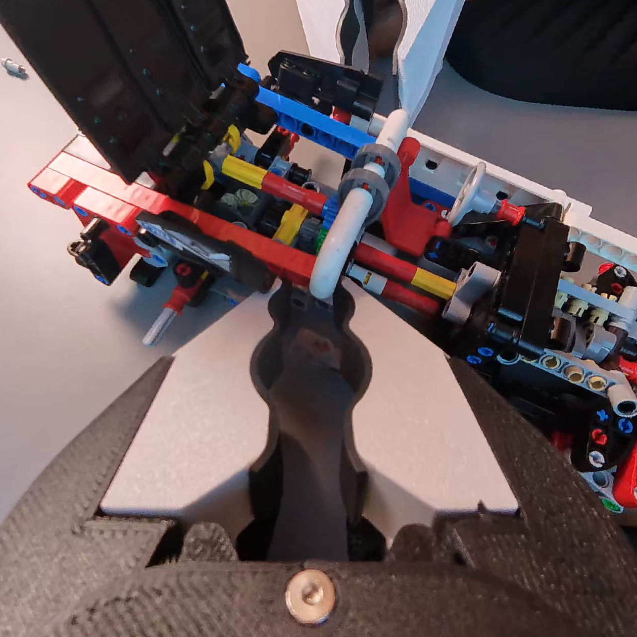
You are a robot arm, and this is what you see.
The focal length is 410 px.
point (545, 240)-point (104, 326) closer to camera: point (545, 240)
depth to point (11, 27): 3.4in
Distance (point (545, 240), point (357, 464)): 4.0in
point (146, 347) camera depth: 6.3in
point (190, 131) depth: 5.3in
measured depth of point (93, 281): 6.6in
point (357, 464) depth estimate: 2.8in
